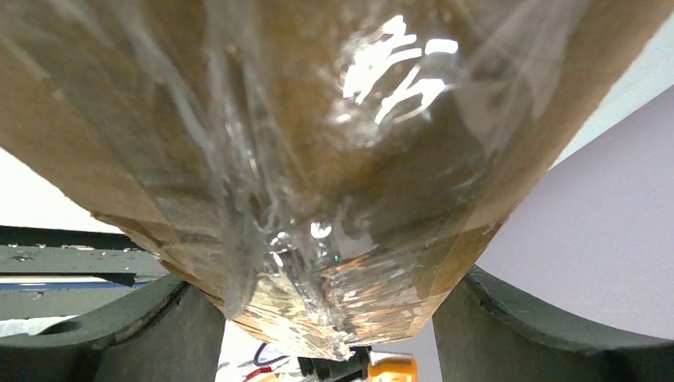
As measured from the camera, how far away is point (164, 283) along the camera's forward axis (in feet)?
0.330

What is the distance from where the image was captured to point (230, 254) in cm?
7.2

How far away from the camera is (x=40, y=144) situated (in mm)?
50

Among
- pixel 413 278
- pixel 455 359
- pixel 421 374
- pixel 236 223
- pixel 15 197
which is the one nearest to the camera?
pixel 236 223

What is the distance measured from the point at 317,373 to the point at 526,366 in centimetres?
45.2

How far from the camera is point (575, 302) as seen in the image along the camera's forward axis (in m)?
0.624

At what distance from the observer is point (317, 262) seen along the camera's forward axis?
7.2cm

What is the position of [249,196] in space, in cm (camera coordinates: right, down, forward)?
(-1.2, 0.1, 5.8)

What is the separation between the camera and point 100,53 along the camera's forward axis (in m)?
0.041

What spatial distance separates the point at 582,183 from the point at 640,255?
12.8 centimetres

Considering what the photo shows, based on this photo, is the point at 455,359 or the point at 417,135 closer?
the point at 417,135

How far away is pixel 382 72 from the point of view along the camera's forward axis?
4.3 cm

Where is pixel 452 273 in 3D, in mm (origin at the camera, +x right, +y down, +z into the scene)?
(25, 18, 88)

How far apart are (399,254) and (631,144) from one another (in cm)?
68.5

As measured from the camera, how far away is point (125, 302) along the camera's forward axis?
0.090 m

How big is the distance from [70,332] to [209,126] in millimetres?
48

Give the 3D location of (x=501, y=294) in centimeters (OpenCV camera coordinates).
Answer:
(3.7, 2.3, 9.3)

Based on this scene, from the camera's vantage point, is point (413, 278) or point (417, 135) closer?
point (417, 135)

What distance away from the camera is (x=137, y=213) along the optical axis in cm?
6.3

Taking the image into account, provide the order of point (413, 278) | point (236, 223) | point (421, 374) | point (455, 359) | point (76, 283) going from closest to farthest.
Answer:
point (236, 223), point (413, 278), point (455, 359), point (76, 283), point (421, 374)

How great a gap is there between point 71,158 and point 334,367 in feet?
1.535
